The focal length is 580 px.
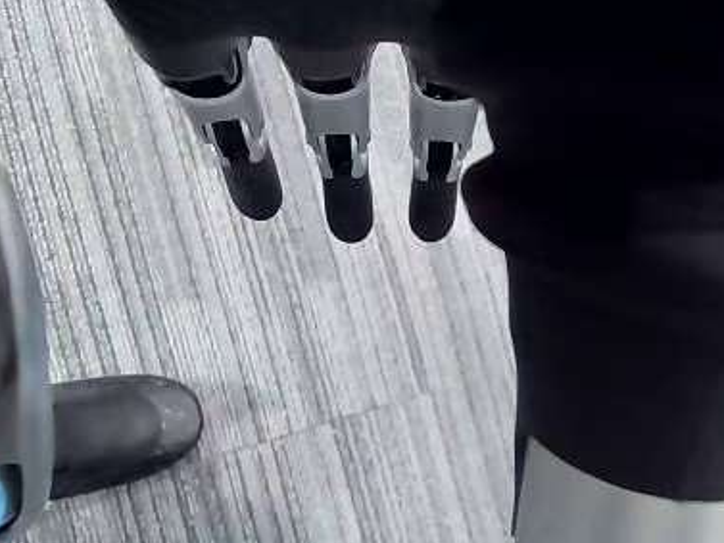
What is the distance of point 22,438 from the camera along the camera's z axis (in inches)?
6.51

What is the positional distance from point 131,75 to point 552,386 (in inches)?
17.79

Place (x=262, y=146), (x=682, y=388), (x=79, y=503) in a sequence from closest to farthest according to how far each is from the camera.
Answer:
(x=682, y=388), (x=262, y=146), (x=79, y=503)

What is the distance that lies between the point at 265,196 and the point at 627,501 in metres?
0.128

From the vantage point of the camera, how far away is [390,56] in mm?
532

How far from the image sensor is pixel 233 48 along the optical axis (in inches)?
3.66

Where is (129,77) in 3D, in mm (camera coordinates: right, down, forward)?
(-159, -134, 452)

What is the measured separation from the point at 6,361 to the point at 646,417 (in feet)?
0.503

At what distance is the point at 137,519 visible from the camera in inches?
14.88

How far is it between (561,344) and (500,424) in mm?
449

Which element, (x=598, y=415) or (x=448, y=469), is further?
(x=448, y=469)

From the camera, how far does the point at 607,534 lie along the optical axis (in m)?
0.068

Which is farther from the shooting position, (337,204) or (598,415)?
(337,204)

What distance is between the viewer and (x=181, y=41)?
84 mm

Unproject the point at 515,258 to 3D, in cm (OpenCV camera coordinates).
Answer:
(1.7, -0.2, 6.3)

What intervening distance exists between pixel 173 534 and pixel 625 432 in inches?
15.12

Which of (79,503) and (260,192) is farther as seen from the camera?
(79,503)

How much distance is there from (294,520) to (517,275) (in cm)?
39.1

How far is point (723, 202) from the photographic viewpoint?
0.048m

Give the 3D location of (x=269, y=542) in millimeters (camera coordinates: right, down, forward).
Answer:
(-62, 185, 398)

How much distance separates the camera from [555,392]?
0.065 metres

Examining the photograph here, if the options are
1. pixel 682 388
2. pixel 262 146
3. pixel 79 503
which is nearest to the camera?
pixel 682 388

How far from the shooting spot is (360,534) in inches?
16.51
